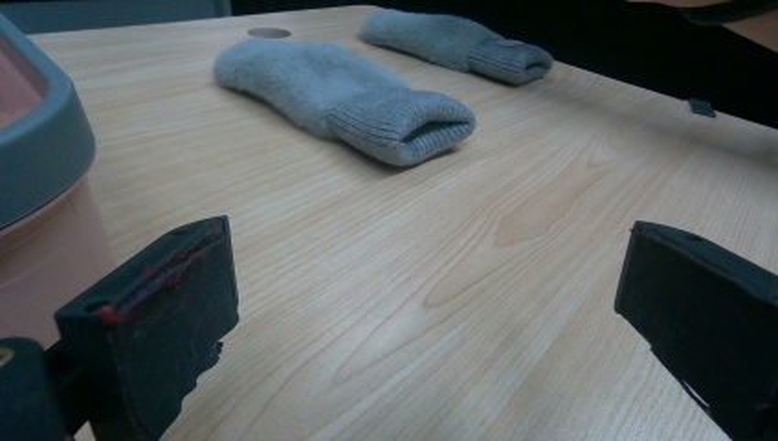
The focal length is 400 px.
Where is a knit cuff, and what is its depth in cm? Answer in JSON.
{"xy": [404, 124], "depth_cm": 23.9}
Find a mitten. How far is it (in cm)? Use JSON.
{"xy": [338, 96], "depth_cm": 28.5}
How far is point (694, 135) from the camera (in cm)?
36.2
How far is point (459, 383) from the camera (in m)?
0.141
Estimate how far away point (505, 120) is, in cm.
34.0
